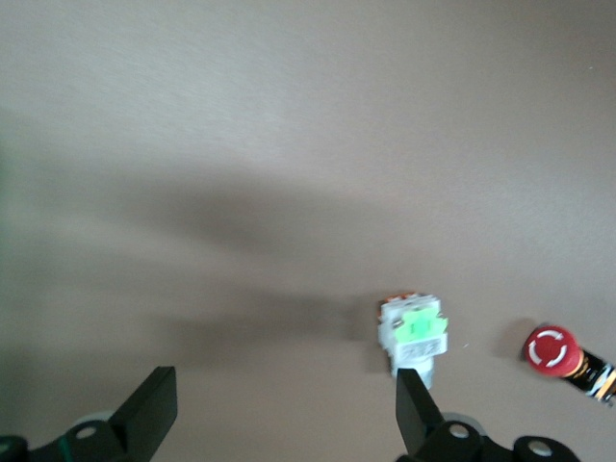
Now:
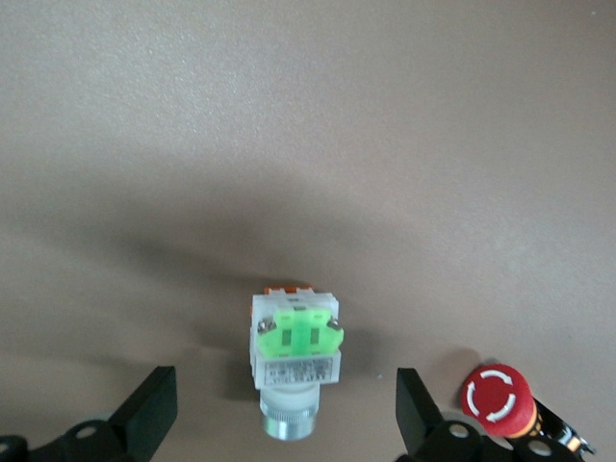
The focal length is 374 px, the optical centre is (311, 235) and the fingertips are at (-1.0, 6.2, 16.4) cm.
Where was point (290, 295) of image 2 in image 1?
[405, 301]
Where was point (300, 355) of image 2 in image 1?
[422, 338]
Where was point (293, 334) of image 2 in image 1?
[416, 326]
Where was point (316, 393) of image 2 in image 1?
[431, 361]
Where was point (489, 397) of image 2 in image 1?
[546, 351]
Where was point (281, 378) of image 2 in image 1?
[411, 354]
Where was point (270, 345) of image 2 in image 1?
[403, 334]
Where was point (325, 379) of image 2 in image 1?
[437, 352]
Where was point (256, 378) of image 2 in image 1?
[394, 355]
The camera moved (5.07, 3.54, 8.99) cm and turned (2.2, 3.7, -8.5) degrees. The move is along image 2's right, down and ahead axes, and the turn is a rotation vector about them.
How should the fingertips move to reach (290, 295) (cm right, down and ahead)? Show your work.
Match in image 1: (405, 301)
Lens distortion: small
Corrected for the turn = (405, 301) rotated by (-2.2, -3.7, 8.5) degrees = (369, 326)
Shift in x = 369 − 290 = 79 px
Pixels from centre = 369 − 311 = 58 px
Depth = (focal length × move right − pixels from centre × move ahead) ÷ shift = (374 × 5.07 − 58 × 8.99) ÷ 79 = (1896.18 − 521.42) ÷ 79 = 1374.76 ÷ 79 = 17.4 cm
Right of the camera = (x − centre x) × depth ÷ focal length = (290 − 311) × 17.4 ÷ 374 = -1.0 cm
Down from the camera = (y − centre y) × depth ÷ focal length = (295 − 235) × 17.4 ÷ 374 = 2.8 cm
Offset = (right, down, depth) − fingertips = (-1.0, 2.8, 17.4) − (-1.0, 6.2, 16.4) = (0.0, -3.4, 1.0) cm
Between the fingers? no
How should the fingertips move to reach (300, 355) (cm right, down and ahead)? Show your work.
Match in image 1: (422, 338)
Lens distortion: small
Corrected for the turn = (422, 338) rotated by (-2.2, -3.7, 8.5) degrees = (380, 365)
Shift in x = 380 − 300 = 80 px
Pixels from centre = 380 − 311 = 69 px
Depth = (focal length × move right − pixels from centre × move ahead) ÷ shift = (374 × 5.07 − 69 × 8.99) ÷ 80 = (1896.18 − 620.31) ÷ 80 = 1275.87 ÷ 80 = 15.9 cm
Right of the camera = (x − centre x) × depth ÷ focal length = (300 − 311) × 15.9 ÷ 374 = -0.5 cm
Down from the camera = (y − centre y) × depth ÷ focal length = (355 − 235) × 15.9 ÷ 374 = 5.1 cm
Offset = (right, down, depth) − fingertips = (-0.5, 5.1, 15.9) − (-1.0, 6.2, 16.4) = (0.5, -1.1, -0.5) cm
Between the fingers? maybe
